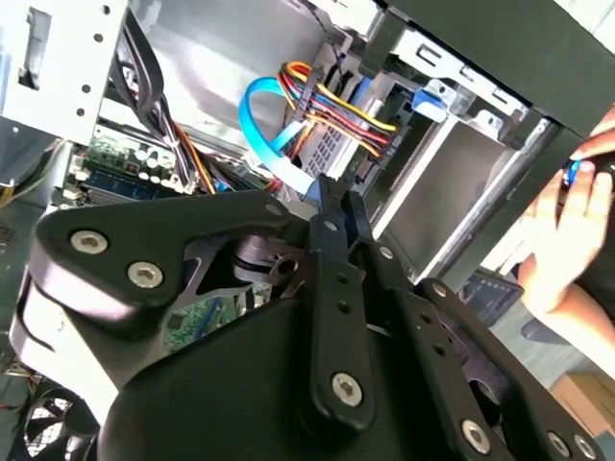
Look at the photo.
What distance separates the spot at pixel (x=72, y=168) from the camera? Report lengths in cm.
Roughly 29.5 centimeters.

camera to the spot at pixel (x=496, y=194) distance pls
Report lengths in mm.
Roughly 211 millimeters from the viewpoint.

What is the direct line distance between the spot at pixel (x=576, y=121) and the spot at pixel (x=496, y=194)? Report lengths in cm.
I get 5.1 centimeters.

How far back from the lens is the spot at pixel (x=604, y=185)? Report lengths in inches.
The depth is 15.1 inches.

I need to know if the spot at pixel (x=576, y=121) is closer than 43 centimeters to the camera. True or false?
True

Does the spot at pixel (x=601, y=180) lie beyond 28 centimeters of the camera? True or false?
True

